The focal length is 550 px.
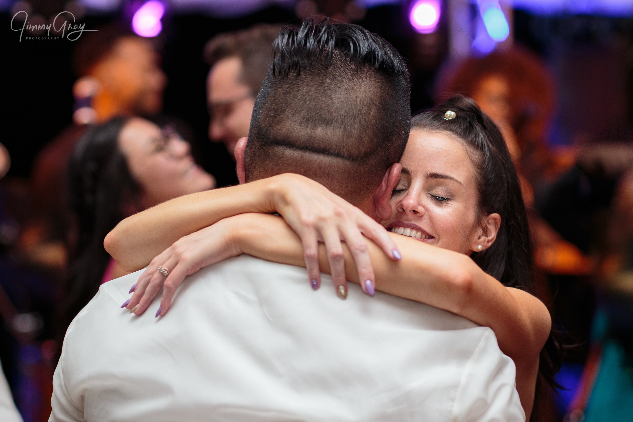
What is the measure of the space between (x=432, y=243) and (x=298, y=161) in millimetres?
543

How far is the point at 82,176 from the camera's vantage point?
2555 millimetres

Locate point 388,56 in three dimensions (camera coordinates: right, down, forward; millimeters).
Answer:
(155, -333, 1190)

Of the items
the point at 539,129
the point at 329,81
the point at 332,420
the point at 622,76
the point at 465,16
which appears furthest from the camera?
the point at 622,76

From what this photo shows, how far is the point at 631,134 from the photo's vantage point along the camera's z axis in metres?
5.31

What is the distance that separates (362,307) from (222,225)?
322 millimetres

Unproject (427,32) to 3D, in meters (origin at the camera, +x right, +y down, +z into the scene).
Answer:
(1.05, -1.68, 5.18)

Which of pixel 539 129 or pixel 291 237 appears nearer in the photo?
pixel 291 237

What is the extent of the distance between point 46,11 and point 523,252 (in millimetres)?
4200

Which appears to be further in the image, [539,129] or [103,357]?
[539,129]

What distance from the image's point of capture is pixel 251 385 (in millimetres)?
961

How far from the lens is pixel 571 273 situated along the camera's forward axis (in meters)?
4.70

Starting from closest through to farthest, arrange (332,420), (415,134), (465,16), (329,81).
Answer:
(332,420) → (329,81) → (415,134) → (465,16)

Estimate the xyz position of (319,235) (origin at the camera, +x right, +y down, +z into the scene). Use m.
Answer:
(0.01, 0.05, 1.03)

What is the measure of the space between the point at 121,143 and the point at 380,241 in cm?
188

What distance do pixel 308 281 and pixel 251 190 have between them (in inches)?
9.1

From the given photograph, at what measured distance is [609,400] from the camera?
267cm

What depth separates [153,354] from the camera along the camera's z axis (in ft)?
3.32

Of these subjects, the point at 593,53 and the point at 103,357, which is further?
the point at 593,53

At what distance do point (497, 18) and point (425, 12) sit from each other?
67cm

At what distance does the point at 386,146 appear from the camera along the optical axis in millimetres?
1207

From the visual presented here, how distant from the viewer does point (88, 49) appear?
4.32m

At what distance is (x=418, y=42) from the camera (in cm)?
529
